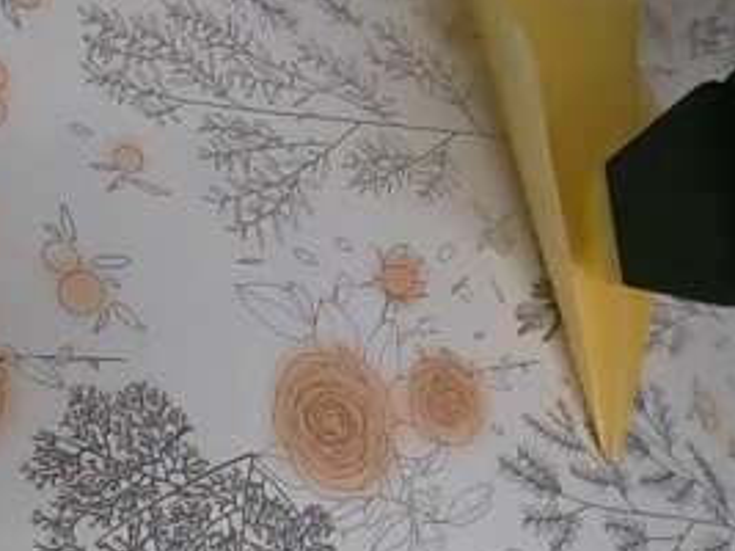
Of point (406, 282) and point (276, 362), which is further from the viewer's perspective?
point (406, 282)

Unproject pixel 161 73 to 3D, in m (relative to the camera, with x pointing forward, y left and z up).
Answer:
(0.298, 0.058, 0.056)

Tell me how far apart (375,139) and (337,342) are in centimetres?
7.4

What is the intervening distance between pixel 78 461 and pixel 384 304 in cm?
11.0

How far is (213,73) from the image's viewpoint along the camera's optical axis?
310mm

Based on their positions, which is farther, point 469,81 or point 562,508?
point 469,81

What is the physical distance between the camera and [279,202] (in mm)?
307

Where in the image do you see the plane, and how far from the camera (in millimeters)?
[560, 73], 370 millimeters

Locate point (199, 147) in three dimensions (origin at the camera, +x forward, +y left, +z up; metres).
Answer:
(0.297, 0.047, 0.035)

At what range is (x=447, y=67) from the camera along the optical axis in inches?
14.79

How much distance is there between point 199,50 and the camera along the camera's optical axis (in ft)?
1.016

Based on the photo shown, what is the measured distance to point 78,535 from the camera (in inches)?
9.18

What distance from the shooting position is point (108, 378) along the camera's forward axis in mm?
253

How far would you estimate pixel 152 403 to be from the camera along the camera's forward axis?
0.258 meters

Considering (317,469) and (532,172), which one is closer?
(317,469)

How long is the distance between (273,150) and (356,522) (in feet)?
0.356

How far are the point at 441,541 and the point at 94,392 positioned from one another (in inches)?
4.25

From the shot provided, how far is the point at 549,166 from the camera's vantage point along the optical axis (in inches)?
13.90
